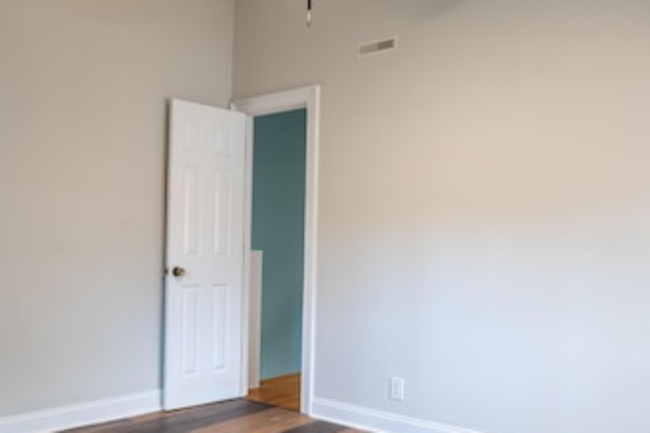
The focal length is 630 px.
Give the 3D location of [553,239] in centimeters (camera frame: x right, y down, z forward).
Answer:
(113, 12, 320)

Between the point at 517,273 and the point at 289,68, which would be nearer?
the point at 517,273

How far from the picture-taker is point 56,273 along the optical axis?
3535mm

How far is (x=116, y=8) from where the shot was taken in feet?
12.7

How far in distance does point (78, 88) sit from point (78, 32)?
0.32 metres

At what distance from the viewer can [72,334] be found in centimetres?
360

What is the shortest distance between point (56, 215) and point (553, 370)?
2.82m

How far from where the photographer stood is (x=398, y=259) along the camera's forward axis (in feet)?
12.2

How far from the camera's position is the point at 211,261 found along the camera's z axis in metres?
4.28

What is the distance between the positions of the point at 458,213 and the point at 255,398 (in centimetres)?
206

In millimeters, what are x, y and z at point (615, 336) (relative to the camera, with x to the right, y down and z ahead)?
(1354, 572, 3010)

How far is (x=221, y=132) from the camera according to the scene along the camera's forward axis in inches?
172

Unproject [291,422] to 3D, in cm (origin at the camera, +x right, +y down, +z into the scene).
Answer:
(-22, 130, 386)

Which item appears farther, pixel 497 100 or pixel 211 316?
pixel 211 316

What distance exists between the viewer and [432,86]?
144 inches

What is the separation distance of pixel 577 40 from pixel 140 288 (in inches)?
112

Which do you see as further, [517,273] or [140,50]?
[140,50]

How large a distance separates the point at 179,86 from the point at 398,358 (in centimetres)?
228

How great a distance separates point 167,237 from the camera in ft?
13.3

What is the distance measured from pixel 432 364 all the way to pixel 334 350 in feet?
2.23

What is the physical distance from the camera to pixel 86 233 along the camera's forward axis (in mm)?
3695
